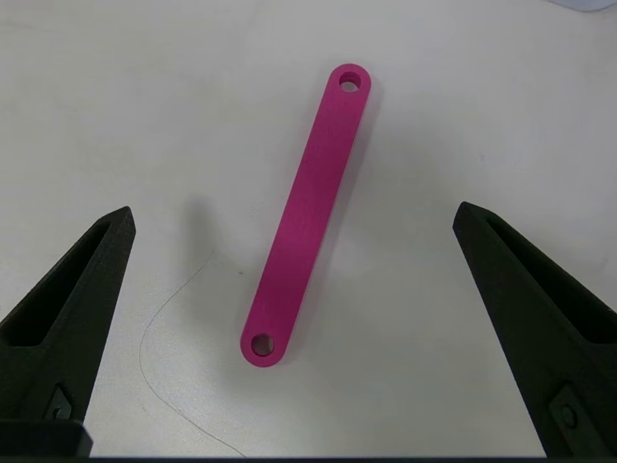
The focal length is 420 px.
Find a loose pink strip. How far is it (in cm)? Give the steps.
Pixel: (305, 215)
Endpoints: (256, 366), (357, 65)
Size in the image = √((357 - 256)² + (366 - 65)²) = 317 px
Real size ≈ 12.8 cm
Depth = focal length · real size / size in the image = 420 · 12.8 / 317 = 17.0 cm
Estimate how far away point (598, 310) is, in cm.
8.2
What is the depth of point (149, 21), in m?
0.194
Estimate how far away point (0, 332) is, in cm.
7.9
